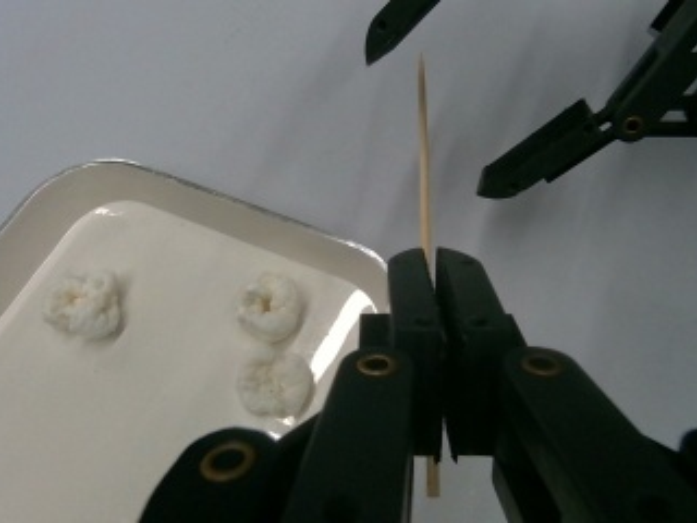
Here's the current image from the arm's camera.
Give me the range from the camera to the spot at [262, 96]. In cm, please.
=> Roughly 22.1 centimetres.
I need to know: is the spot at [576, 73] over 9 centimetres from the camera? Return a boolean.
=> True
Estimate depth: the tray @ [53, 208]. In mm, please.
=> Roughly 188 millimetres.
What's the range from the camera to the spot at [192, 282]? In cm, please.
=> Roughly 18.1 centimetres.
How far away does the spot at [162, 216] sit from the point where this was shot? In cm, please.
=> Roughly 19.4 centimetres.
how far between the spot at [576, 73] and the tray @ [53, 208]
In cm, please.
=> Roughly 23.0 centimetres.
